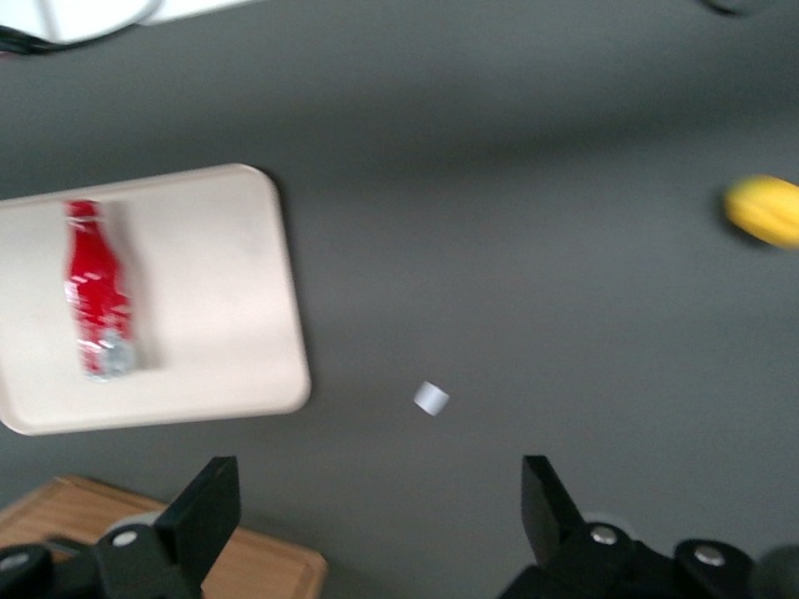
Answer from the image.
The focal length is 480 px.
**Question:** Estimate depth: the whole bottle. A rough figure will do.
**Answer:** Roughly 50 centimetres

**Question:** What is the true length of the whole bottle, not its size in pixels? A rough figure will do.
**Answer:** Roughly 19 centimetres

